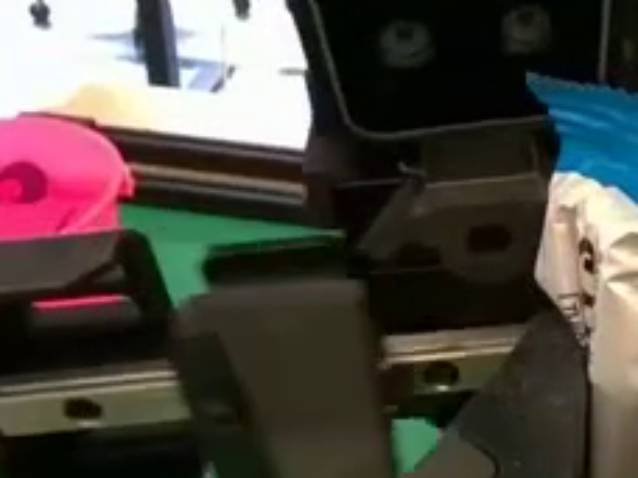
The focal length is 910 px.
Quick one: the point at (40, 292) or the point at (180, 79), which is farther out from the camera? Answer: point at (180, 79)
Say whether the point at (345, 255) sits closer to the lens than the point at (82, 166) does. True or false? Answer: true
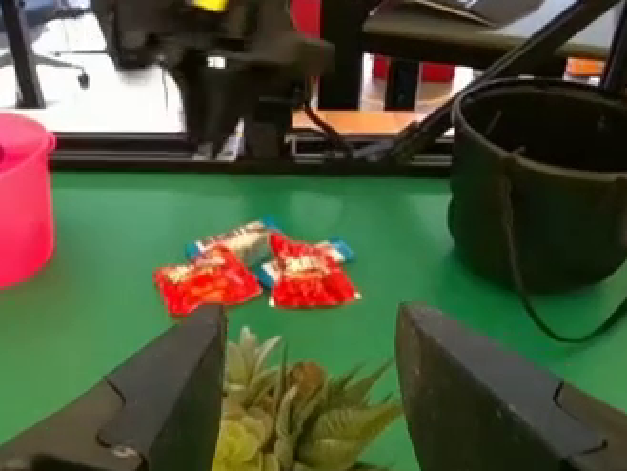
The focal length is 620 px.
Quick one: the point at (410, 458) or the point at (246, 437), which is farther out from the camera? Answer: point at (410, 458)
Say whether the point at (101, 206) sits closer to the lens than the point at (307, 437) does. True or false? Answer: false
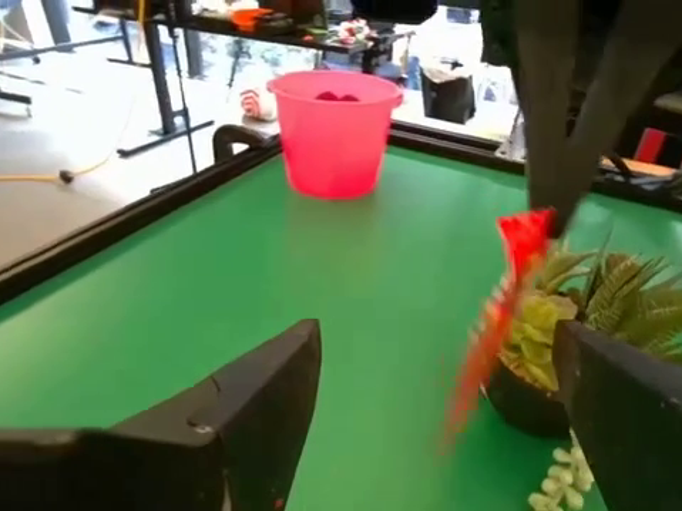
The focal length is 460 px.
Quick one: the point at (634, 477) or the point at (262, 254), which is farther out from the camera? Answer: point at (262, 254)
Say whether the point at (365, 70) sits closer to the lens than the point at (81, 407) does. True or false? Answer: false
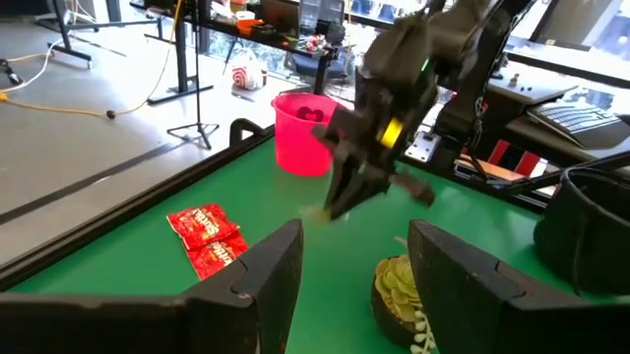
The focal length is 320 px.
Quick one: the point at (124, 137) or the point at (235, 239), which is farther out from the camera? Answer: point at (124, 137)
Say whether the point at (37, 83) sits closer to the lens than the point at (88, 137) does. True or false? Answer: false
